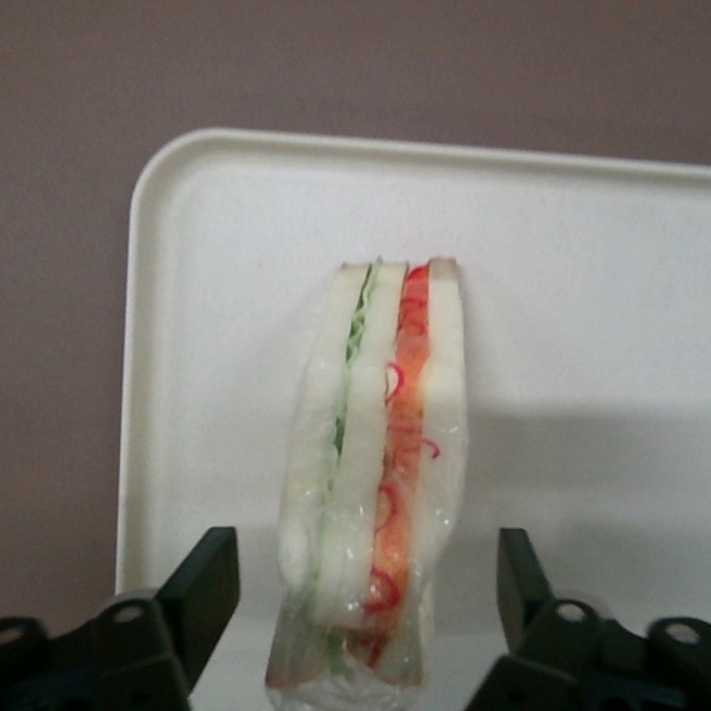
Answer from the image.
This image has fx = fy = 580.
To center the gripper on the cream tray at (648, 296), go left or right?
My answer: right.
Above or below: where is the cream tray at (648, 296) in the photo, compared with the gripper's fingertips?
In the photo, the cream tray at (648, 296) is above the gripper's fingertips.
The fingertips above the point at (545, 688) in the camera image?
Yes.
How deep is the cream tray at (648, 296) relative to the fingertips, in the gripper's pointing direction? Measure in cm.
7.8 cm along the approach axis.
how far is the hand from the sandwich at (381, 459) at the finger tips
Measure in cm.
The gap is 2.5 cm.
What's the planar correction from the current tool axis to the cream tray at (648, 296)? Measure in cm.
It's 10.6 cm to the right and 6.7 cm up.
